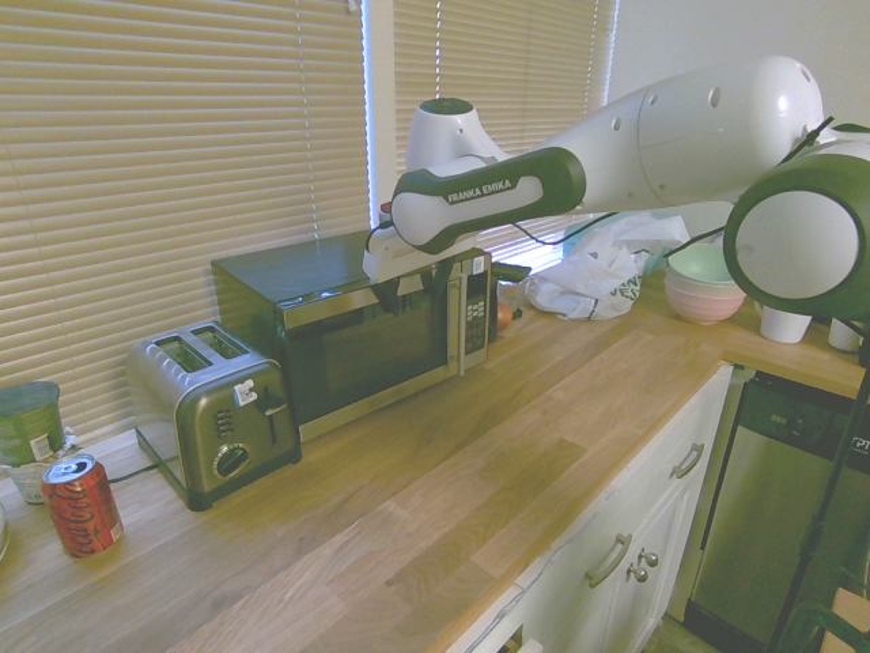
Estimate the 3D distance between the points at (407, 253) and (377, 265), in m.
0.051
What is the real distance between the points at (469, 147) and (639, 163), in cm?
25.3
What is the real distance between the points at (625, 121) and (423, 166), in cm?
29.6
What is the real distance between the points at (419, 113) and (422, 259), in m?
0.224
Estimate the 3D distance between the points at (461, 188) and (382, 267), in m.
0.255
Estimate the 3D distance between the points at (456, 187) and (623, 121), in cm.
17.4
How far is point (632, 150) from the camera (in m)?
0.456
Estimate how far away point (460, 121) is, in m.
0.653
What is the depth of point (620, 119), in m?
0.464
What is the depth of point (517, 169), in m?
0.507
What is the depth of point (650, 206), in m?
0.492
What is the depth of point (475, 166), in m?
0.637
